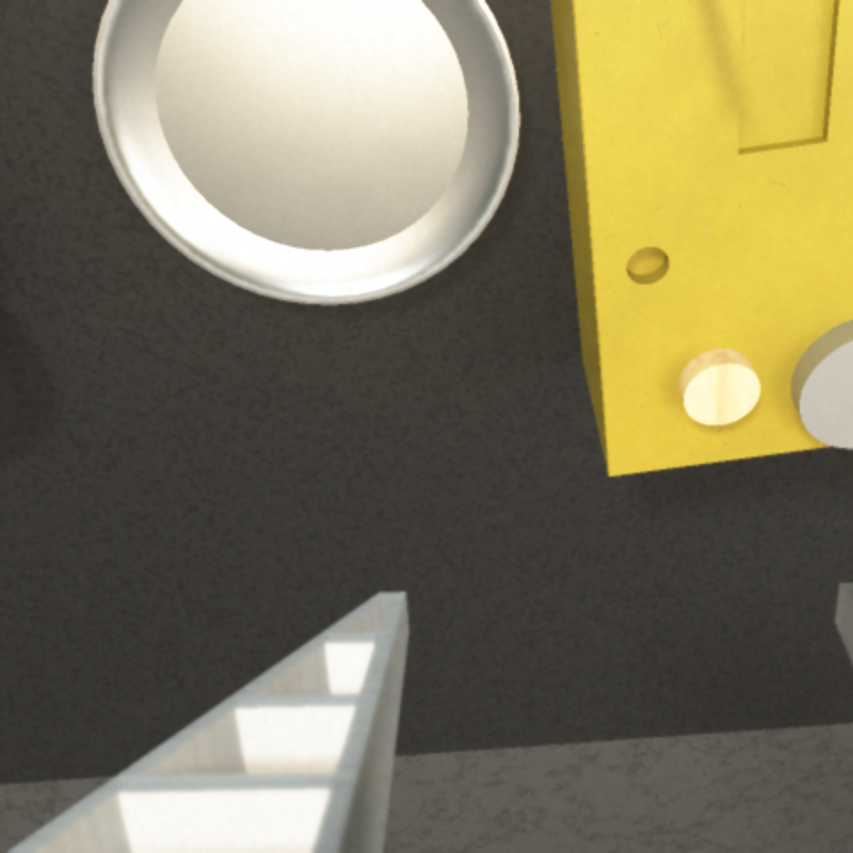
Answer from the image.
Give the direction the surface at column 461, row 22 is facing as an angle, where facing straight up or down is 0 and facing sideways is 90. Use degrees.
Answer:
21 degrees.
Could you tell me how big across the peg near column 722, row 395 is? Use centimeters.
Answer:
2.6 cm.
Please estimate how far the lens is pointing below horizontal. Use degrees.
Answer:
52 degrees.
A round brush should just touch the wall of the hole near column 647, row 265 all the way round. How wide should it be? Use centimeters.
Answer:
1.4 cm.
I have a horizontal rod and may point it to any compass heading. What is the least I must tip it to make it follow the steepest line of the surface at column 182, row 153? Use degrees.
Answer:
1 degree.
